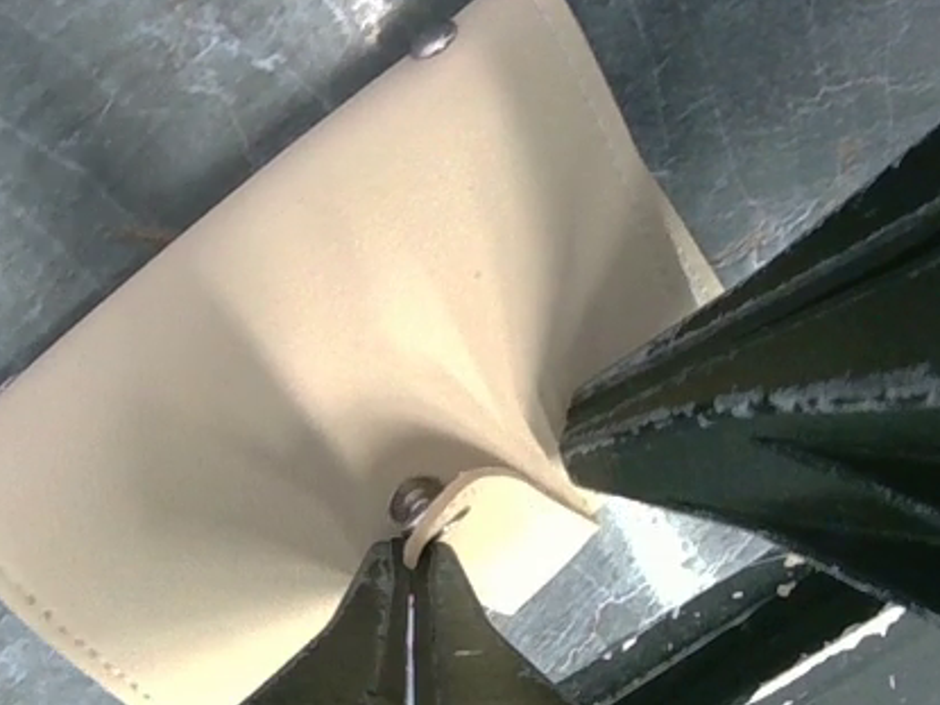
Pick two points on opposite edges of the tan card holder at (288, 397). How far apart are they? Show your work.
Real size ≈ 10.9 cm
Edge pixels: (47, 640), (648, 170)
Size in pixels = sqrt((648 - 47)^2 + (640 - 170)^2) = 763 px
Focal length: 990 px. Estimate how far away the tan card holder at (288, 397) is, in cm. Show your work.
Depth = focal length * real size / size in pixels = 990 * 10.9 / 763 = 14.1 cm
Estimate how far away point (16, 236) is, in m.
0.130
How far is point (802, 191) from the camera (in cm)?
16.1
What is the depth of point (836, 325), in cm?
9.9
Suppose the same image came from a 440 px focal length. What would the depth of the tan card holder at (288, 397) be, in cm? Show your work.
Depth = focal length * real size / size in pixels = 440 * 10.9 / 763 = 6.3 cm
